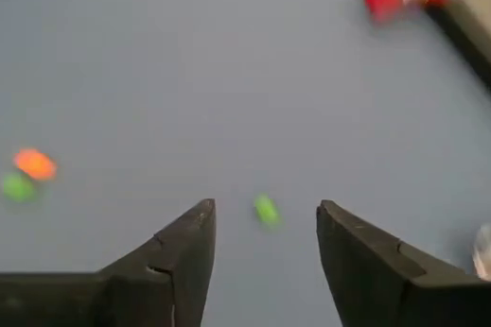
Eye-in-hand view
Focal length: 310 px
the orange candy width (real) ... 1.6cm
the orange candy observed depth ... 19.5cm
